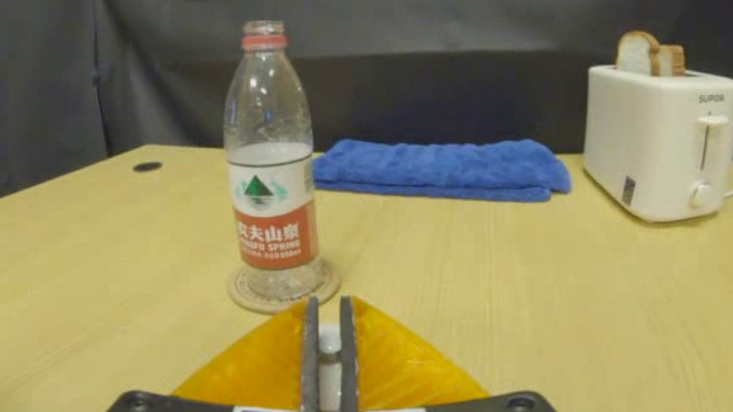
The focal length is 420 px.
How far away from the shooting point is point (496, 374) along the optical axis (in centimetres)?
21.9

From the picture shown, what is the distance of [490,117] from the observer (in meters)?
0.61

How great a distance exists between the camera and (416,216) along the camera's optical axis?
0.46m

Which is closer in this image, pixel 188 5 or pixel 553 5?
pixel 553 5

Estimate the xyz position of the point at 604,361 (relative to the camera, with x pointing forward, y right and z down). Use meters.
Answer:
(0.208, 0.149, 0.122)

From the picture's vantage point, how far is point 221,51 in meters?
0.72

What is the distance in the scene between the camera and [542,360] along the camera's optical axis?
0.22 metres

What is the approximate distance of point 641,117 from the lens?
0.35 metres

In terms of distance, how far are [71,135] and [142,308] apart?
82.0cm

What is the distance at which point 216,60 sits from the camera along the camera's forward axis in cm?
73.8

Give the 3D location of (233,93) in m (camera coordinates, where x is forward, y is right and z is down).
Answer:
(0.243, -0.087, -0.081)

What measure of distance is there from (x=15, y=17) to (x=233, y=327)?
97.4 centimetres

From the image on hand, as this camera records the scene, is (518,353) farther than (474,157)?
No

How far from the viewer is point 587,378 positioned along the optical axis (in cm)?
19.9

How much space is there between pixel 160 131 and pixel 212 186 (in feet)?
1.50

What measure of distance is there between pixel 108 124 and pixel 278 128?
913 mm

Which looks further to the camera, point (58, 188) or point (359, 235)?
point (58, 188)

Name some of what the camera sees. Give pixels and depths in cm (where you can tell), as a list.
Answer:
- round coaster (280, 289): 30.4 cm
- worktop (611, 316): 25.0 cm
- folded blue towel (444, 169): 56.1 cm
- water bottle (273, 162)
- white toaster (663, 143): 32.1 cm
